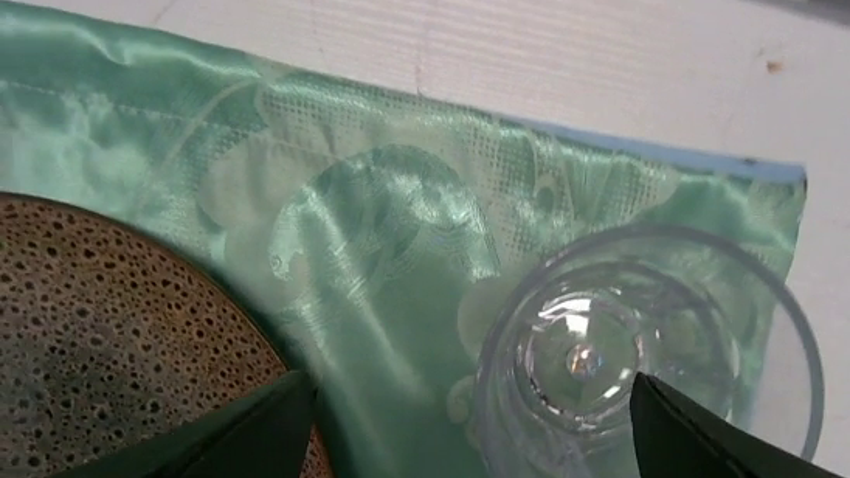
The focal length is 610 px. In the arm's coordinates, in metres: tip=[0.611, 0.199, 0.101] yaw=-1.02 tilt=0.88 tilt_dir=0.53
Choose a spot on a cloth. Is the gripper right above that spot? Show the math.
Cloth: pixel (374, 218)
Spot straight below the gripper: (474, 363)
Offset right in the image ≈ -0.036 m
Offset up in the image ≈ 0.052 m
Image right, in the arm's axes = (cos(yaw), sin(yaw)) = (cos(-1.02), sin(-1.02)) = (0.523, -0.852)
Image up, in the arm's axes = (-sin(yaw), cos(yaw)) = (0.852, 0.523)
Move = offset right · image right + offset up · image up = -0.036 · (0.523, -0.852) + 0.052 · (0.852, 0.523) = (0.025, 0.058) m
Goal = tip + move = (0.611, 0.199) + (0.025, 0.058) = (0.636, 0.257) m
Distance to move = √(0.025² + 0.058²) = 0.063 m
Lined up (within 0.02 m)? 0.063 ≥ 0.02, so no
